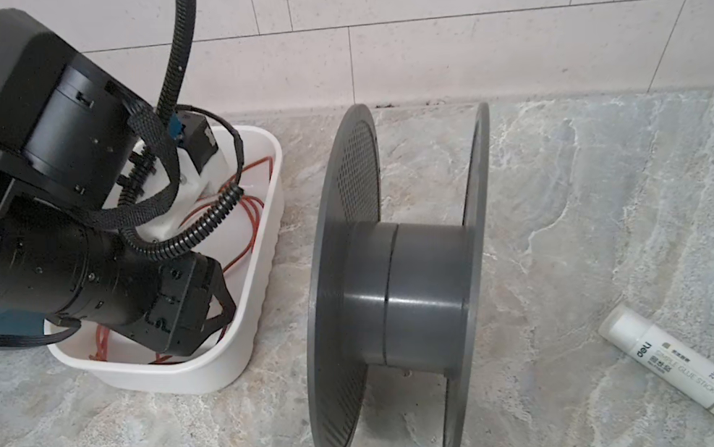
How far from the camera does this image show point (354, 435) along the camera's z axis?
338 millimetres

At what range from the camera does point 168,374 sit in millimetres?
326

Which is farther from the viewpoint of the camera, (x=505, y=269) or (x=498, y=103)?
(x=498, y=103)

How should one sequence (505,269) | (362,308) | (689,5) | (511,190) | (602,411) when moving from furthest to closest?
1. (689,5)
2. (511,190)
3. (505,269)
4. (602,411)
5. (362,308)

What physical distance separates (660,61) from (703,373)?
0.338 m

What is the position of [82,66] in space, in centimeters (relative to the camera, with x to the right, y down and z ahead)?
(-12.0, -6.2, 21.5)

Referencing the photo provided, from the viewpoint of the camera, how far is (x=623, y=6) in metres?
0.528

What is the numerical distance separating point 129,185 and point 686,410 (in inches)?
14.80

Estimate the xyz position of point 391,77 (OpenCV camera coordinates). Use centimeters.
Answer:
(3.2, -14.5, 59.1)

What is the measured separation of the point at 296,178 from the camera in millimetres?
520

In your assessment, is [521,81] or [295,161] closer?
[295,161]

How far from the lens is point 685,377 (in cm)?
33.2

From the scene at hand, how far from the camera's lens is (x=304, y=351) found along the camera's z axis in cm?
38.8

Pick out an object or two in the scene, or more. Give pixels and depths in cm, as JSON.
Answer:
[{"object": "white glue stick", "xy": [680, 372], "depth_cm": 33.4}, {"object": "bin", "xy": [212, 368], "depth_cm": 33.9}, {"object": "empty dark grey spool", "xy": [422, 293], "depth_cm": 25.7}]

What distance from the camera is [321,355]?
22.0cm

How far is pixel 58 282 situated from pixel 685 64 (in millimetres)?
599

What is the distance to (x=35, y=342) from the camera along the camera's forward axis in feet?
1.313

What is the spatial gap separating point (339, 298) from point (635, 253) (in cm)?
29.3
